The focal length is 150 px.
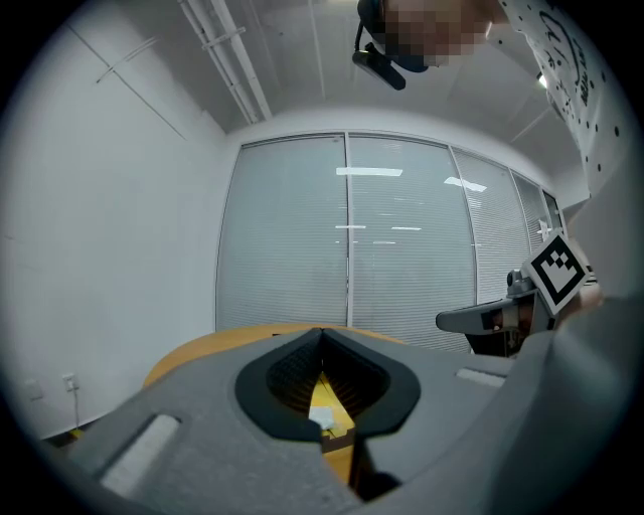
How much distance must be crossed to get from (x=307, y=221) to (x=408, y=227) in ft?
2.55

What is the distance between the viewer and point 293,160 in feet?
4.05

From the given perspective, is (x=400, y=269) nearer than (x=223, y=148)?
Yes

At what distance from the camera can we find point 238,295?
1111mm

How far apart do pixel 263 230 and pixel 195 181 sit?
825mm

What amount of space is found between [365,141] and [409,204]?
0.74 metres

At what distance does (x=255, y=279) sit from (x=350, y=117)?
1849 mm

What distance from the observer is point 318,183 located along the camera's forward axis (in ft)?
3.87

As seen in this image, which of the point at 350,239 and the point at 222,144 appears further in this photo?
the point at 222,144

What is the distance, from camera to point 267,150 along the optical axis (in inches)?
50.58

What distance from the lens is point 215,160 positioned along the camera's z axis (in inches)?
50.01

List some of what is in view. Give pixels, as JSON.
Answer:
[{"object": "package", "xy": [324, 415]}]

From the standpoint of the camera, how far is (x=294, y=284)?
1085 mm

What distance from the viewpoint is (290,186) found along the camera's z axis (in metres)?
1.20

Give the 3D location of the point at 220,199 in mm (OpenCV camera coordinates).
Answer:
(-937, -528, 1222)

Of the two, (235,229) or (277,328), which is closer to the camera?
(277,328)

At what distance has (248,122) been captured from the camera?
1332mm

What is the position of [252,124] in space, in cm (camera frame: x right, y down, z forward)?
(-81.2, -155.2, 135.7)
